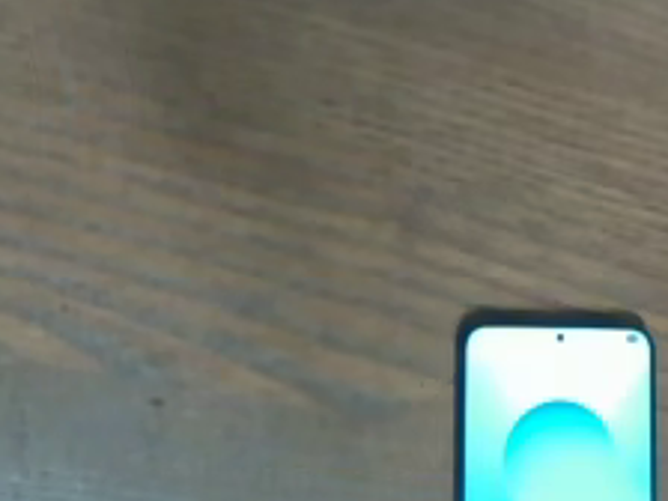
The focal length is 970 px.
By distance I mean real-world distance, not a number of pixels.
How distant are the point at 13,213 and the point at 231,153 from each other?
75mm

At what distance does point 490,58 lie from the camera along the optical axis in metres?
0.37

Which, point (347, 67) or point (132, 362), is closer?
point (132, 362)

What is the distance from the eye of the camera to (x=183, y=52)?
0.35m

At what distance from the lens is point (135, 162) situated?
0.34 meters

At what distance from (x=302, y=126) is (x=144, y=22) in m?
0.07

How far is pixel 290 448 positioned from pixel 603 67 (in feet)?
0.62

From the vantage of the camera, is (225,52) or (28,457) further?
(225,52)

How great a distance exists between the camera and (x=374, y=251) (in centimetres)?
35.1

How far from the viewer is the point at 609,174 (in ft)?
1.21

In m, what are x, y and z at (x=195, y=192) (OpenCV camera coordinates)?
(-0.048, -0.020, 0.344)

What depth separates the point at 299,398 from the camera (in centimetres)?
34.2

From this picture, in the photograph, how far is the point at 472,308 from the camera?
1.164ft

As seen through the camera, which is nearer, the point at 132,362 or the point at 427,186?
the point at 132,362

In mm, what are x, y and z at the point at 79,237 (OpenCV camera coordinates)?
(-85, -5, 336)

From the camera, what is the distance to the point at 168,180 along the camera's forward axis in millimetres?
343

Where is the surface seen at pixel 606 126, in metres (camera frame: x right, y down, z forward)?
(0.107, -0.049, 0.371)

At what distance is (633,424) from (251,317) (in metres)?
0.14

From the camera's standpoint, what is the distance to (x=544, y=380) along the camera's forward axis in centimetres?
34.8

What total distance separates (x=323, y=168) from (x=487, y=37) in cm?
8.3

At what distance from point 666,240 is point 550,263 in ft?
0.16
